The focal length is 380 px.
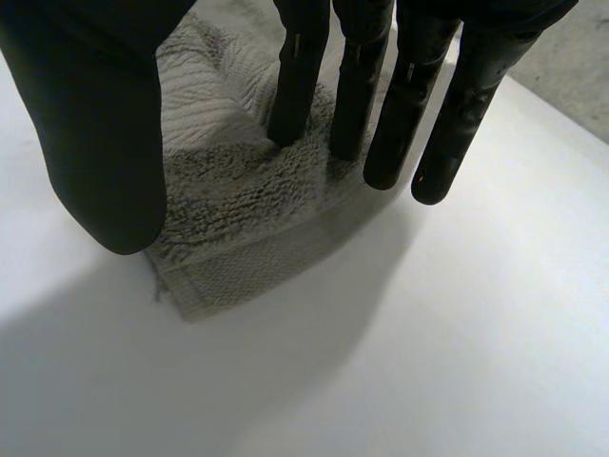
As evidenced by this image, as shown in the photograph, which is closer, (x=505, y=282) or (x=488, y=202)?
(x=505, y=282)

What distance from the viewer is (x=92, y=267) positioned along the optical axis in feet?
0.336

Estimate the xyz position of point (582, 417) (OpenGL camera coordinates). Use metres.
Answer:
(0.108, -0.074, -0.143)

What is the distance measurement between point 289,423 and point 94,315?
0.187 feet

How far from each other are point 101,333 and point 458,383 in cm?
11.3

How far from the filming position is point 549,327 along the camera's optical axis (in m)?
0.171

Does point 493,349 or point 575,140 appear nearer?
point 493,349

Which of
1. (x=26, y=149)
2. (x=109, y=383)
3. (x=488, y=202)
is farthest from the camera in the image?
(x=488, y=202)

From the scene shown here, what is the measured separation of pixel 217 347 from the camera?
10.2cm

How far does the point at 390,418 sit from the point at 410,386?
1.5 centimetres

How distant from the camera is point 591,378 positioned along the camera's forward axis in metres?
0.161

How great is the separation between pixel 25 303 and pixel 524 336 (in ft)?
0.588

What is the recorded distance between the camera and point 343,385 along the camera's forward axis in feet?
0.360

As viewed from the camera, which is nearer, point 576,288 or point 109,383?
point 109,383

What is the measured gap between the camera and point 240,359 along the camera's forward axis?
0.337 ft

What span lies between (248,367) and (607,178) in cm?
44.5

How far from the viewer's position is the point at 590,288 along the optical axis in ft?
0.692

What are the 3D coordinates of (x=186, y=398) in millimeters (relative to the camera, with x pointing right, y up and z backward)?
(-28, -42, -91)

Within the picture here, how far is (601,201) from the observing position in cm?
32.2

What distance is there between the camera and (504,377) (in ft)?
0.455

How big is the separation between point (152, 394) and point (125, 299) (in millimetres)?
26

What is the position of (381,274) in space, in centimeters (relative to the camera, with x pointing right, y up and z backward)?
(3.1, -1.9, -14.7)

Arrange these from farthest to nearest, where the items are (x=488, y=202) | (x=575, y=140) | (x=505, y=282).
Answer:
(x=575, y=140) → (x=488, y=202) → (x=505, y=282)
